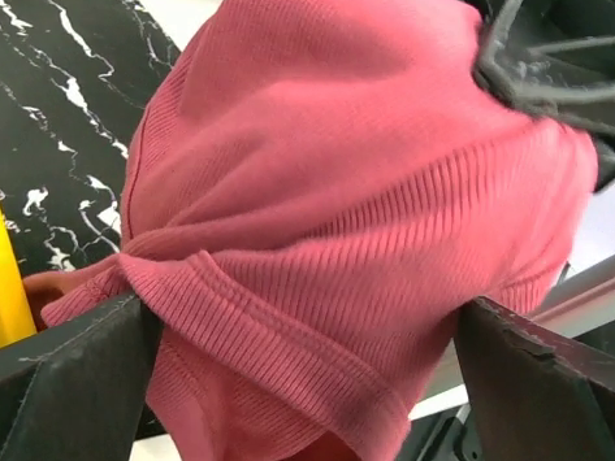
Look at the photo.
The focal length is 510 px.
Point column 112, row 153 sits 14.7 inches from the camera.
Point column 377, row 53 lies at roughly 4.8 inches from the camera.
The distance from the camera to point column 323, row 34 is 5.0 inches.
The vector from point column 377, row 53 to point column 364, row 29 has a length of 0.3 inches.
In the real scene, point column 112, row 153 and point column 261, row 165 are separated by 11.1 inches, point to point.
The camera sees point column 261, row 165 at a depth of 5.0 inches.
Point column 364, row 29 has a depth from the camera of 4.9 inches.
